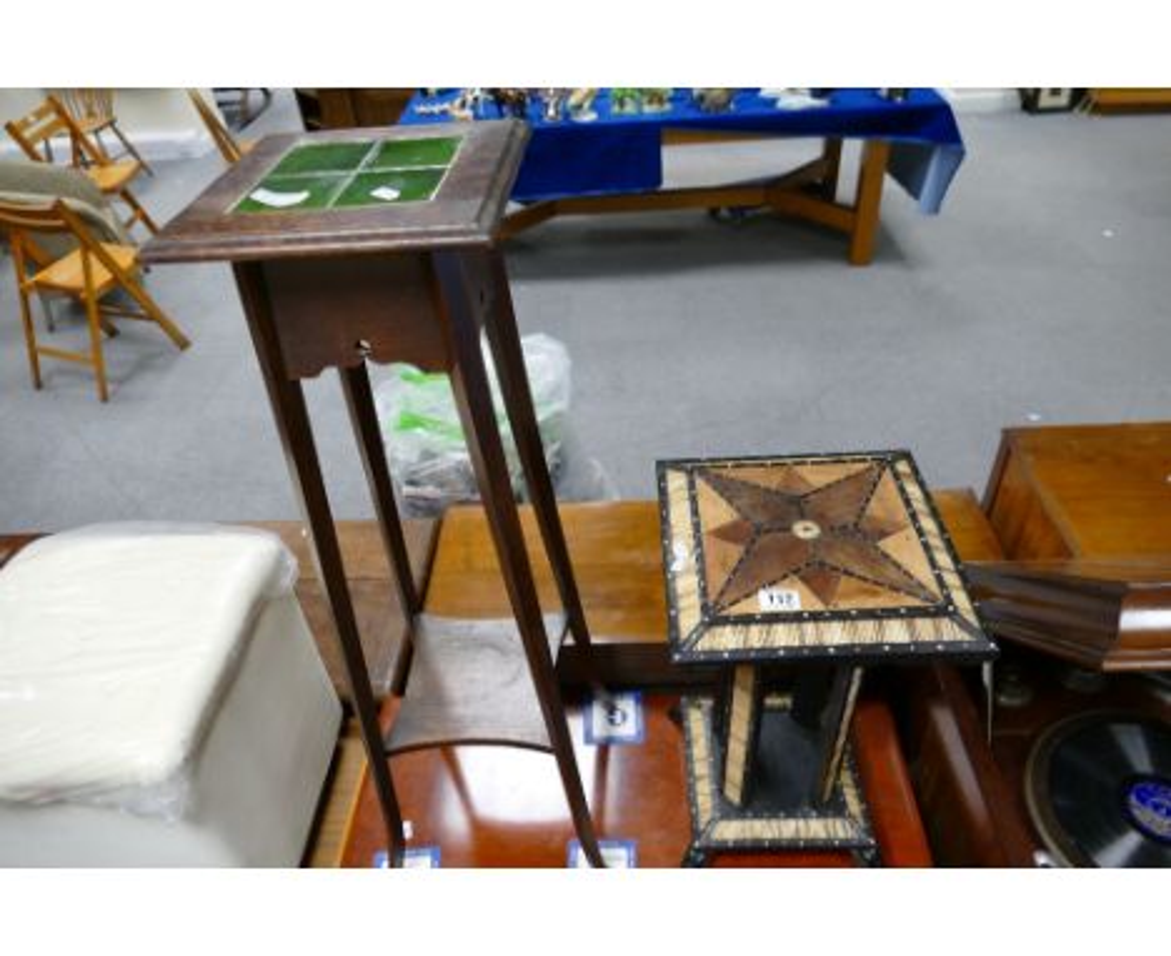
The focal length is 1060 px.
I'd like the real length of the green tile topped plant stand at pixel [434, 326], please. [metres]
0.88

Does a 0.015 metres opening suffice to grasp the tapered wooden leg at pixel [509, 529] across its width?
no

Would the green tile topped plant stand at pixel [434, 326] make it through a 0.5 metres-wide passage?
yes

